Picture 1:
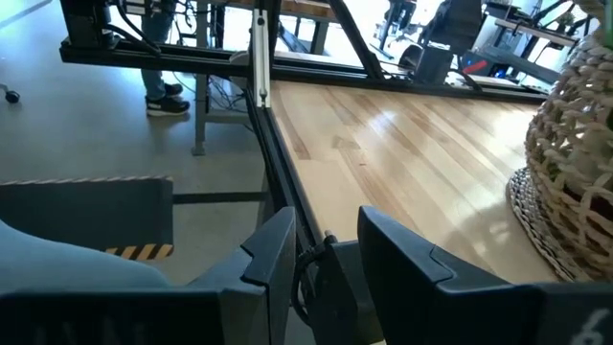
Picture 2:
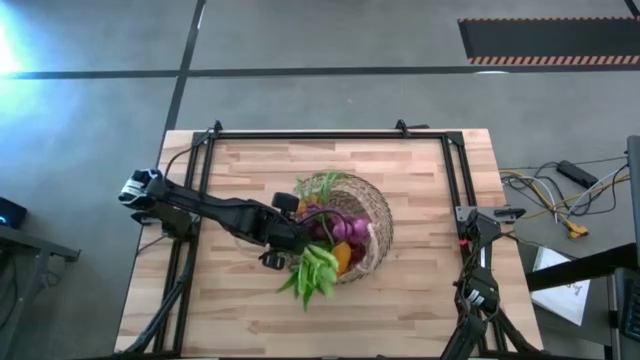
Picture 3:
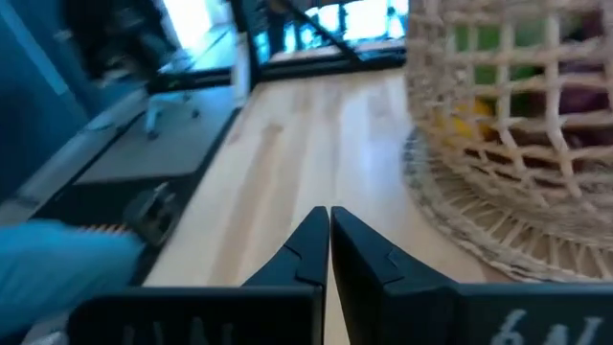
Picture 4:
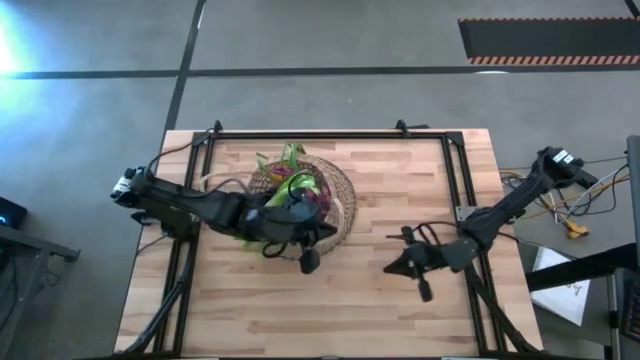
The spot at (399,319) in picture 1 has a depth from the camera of 7.3 centimetres.
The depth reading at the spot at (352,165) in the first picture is 35.9 centimetres.
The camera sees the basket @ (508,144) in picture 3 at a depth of 21.6 centimetres.
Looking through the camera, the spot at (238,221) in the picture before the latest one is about 36.3 centimetres away.
